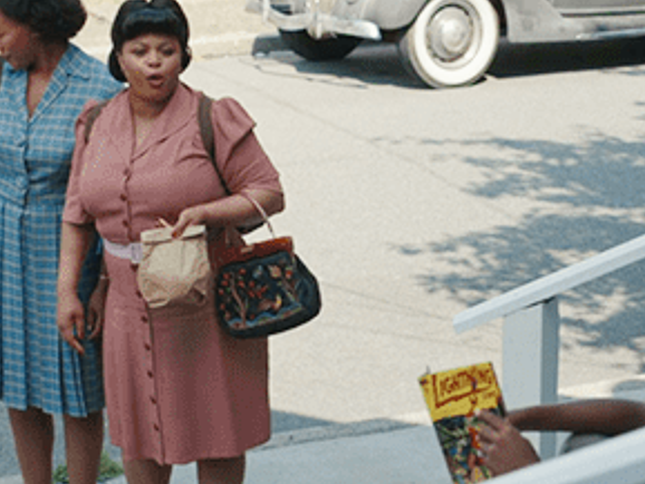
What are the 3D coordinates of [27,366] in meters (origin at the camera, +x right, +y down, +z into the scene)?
(-0.95, 0.40, 6.04)

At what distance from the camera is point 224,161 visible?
18.4ft

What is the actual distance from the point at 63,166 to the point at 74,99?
0.22 m

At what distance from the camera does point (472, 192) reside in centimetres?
1110

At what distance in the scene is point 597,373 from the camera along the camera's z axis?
801 cm

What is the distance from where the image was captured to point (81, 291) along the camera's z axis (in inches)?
231

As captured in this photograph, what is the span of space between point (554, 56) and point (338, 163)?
478 cm

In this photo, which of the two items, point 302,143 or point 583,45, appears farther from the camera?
point 583,45

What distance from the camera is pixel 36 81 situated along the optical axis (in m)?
6.03

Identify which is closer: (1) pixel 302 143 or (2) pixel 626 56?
(1) pixel 302 143

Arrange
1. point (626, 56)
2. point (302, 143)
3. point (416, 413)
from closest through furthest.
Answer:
point (416, 413) → point (302, 143) → point (626, 56)

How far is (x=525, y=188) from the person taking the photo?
36.7ft

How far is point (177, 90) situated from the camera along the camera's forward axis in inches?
224

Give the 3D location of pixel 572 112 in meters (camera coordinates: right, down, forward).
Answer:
(1.83, -0.95, 13.53)

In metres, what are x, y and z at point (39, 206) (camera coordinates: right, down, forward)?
(-0.90, -0.11, 5.96)

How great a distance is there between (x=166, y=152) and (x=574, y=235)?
4893 mm

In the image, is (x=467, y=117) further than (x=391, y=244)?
Yes

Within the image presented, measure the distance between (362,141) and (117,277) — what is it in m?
6.90

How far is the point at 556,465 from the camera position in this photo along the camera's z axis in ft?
5.79

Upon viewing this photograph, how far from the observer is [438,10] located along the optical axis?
14231 millimetres

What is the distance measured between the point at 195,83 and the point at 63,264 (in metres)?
8.56

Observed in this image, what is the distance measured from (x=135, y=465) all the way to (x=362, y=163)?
621cm

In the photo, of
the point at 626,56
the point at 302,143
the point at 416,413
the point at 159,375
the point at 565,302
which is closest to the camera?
the point at 159,375
